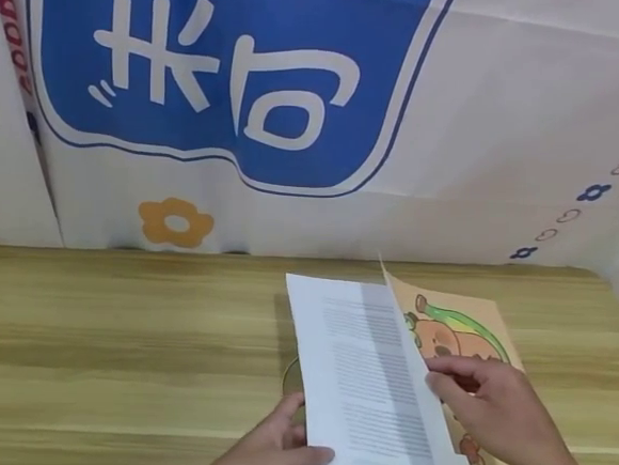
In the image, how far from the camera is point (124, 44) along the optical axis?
49.6 centimetres

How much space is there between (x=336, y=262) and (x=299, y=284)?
0.478 ft

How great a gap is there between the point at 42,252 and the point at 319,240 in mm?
391

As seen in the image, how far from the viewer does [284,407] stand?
480 mm

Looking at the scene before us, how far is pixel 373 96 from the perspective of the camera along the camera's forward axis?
54.1cm

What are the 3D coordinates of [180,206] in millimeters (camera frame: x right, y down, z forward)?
(-165, -38, 648)

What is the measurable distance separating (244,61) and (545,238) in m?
0.508

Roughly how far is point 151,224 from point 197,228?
63 mm

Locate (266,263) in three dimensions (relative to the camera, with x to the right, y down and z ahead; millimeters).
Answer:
(-62, 49, 742)

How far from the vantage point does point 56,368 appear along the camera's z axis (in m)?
0.537

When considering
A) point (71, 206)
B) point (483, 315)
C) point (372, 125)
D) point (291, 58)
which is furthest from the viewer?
point (483, 315)

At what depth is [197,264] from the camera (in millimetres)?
715

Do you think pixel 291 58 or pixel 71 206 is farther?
pixel 71 206

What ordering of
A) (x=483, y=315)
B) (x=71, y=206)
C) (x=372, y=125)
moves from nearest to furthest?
(x=372, y=125)
(x=71, y=206)
(x=483, y=315)

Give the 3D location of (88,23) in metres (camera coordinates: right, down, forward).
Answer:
(-0.214, -0.227, 0.485)

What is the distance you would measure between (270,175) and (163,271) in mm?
222

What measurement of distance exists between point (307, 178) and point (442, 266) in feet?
0.944

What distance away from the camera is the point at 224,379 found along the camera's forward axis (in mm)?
571

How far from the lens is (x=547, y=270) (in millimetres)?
819

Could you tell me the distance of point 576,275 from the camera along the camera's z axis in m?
0.820

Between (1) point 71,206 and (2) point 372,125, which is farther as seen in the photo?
(1) point 71,206

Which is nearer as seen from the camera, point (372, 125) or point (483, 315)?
point (372, 125)

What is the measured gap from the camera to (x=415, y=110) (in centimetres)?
55.2
